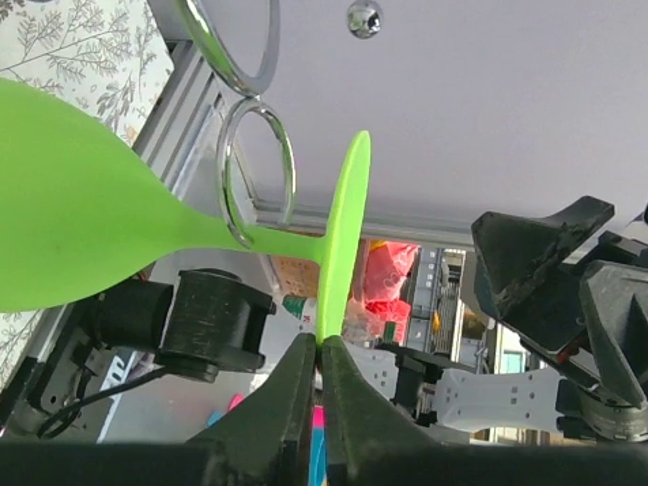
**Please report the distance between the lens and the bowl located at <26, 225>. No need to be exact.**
Approximately 15 centimetres

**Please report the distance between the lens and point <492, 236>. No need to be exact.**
Approximately 28 centimetres

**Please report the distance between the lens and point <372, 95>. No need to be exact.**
Approximately 62 centimetres

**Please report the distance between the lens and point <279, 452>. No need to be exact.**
Approximately 7 centimetres

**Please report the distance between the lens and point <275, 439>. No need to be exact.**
Approximately 7 centimetres

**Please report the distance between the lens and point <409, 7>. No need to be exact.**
Approximately 52 centimetres

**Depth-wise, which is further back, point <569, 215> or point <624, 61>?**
Point <624, 61>

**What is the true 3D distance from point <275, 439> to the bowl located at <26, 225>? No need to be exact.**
Approximately 12 centimetres

